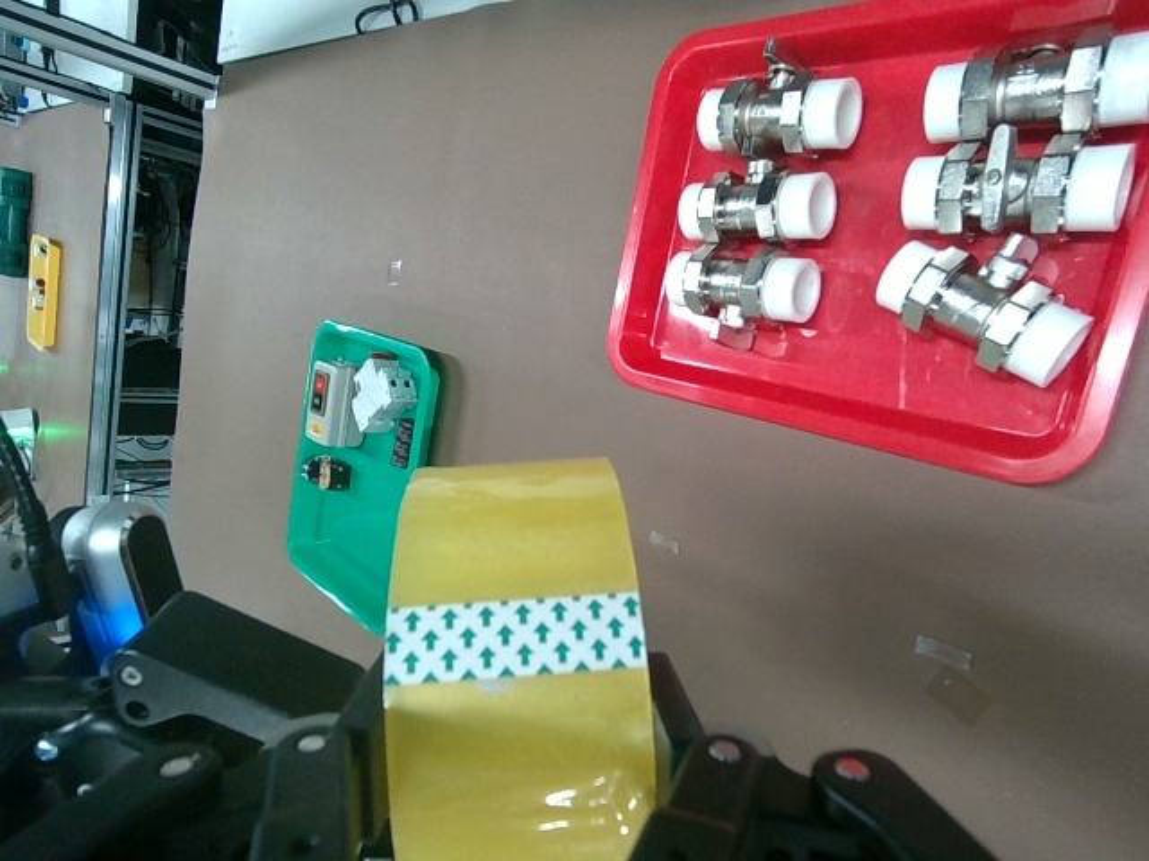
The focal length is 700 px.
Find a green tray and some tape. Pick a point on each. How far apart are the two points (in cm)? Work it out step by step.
Green tray: pixel (342, 530), depth ≈ 88.5 cm
Tape: pixel (516, 682), depth ≈ 12.8 cm
Difference across the image ≈ 30.1 cm
Depth difference = 88.5 − 12.8 = 75.7 cm
Distance = √(difference across the image² + depth difference²) = √(30.1² + 75.7²) = 81.5 cm
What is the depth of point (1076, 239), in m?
0.36
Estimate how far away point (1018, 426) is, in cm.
38.5
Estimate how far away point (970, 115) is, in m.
0.36
